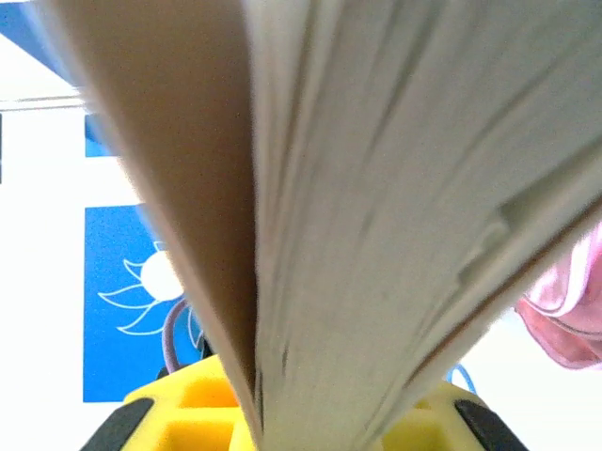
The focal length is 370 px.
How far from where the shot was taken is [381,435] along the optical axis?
59 millimetres

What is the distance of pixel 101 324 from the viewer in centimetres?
68.5

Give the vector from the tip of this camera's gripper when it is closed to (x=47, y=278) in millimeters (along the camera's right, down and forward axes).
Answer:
(-485, 69, 610)

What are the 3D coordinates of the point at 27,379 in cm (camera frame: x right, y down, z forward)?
(-50.1, 28.4, 67.5)

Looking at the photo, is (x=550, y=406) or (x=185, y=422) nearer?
(x=185, y=422)

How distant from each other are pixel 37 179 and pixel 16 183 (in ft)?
0.145

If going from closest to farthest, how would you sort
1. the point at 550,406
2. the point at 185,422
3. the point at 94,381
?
the point at 185,422
the point at 550,406
the point at 94,381

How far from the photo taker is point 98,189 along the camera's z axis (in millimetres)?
734

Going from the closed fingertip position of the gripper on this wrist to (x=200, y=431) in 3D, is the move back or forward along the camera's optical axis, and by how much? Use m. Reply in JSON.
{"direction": "back", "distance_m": 0.034}

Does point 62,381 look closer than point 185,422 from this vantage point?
No

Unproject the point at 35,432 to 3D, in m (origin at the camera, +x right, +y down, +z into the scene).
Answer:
(-0.478, 0.376, 0.664)

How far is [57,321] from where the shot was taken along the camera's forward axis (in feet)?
2.258

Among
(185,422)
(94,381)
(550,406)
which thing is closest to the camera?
(185,422)

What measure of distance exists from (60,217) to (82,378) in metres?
0.310

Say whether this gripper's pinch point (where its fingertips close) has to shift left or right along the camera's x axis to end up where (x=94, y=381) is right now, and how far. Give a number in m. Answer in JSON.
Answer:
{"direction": "left", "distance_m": 0.376}

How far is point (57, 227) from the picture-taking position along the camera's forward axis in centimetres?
72.1

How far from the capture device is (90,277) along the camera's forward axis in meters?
0.701

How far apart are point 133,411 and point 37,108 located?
91.3 centimetres

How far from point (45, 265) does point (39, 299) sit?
64 mm

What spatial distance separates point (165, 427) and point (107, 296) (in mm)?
730

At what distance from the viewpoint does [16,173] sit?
746mm

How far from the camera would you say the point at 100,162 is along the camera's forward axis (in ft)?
2.438

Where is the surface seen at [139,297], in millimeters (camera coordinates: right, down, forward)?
(-301, 136, 694)

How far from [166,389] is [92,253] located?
74.5cm

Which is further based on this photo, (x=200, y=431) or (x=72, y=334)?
(x=72, y=334)

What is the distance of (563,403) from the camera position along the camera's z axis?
0.356m

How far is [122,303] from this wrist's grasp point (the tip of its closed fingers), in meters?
0.693
